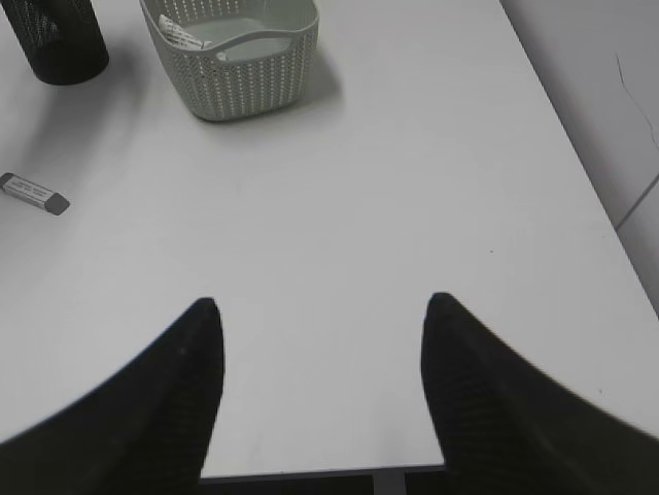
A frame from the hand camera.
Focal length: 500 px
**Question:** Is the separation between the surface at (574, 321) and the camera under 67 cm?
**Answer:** Yes.

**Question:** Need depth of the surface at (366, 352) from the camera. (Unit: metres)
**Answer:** 0.35 m.

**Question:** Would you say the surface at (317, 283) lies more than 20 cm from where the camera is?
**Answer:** Yes.

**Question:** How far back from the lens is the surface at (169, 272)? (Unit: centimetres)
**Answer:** I'd estimate 39 cm.

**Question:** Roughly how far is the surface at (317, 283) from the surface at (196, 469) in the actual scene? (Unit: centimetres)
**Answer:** Close to 29 cm.

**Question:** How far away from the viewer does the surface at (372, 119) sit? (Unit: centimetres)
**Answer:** About 51 cm from the camera.

